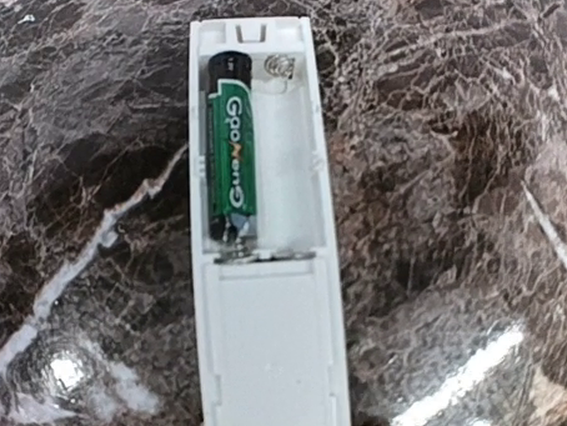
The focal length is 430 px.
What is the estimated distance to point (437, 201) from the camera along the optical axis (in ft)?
0.37

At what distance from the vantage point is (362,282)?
0.11m

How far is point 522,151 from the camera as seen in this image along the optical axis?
12.0 cm

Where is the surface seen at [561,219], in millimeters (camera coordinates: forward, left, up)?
(116, -88, -1)

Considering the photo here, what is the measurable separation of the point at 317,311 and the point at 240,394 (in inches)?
0.86

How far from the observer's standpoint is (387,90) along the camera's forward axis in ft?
0.39

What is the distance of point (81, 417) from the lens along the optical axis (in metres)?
0.09

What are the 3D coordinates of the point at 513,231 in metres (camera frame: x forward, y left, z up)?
(0.113, -0.068, -0.005)

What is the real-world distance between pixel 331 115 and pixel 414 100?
2.6 cm

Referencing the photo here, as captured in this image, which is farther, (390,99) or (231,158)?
(390,99)

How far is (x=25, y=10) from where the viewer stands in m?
0.12

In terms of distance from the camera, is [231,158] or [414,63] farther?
[414,63]

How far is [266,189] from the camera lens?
89mm

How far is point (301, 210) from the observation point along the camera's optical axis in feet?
0.29

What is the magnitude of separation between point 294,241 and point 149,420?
58mm

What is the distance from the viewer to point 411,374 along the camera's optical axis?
0.10 metres

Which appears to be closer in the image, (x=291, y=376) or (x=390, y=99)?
(x=291, y=376)

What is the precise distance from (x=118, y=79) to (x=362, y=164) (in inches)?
2.89

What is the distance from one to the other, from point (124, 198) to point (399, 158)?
74 millimetres

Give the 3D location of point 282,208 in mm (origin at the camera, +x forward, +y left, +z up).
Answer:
(88, 0, 1)

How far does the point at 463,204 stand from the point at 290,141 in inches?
2.18
